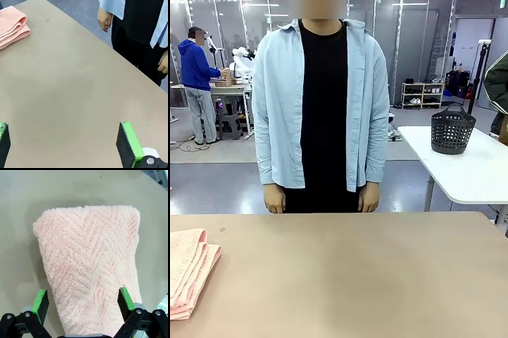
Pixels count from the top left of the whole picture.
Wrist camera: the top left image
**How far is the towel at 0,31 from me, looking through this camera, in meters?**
Approximately 0.79 meters.

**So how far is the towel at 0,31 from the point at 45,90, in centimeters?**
Approximately 36 centimeters.

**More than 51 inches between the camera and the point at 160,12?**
No.

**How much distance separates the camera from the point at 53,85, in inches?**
Approximately 27 inches.

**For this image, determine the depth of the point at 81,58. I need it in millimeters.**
Approximately 772 millimeters.

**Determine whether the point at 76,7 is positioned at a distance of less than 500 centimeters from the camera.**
Yes.

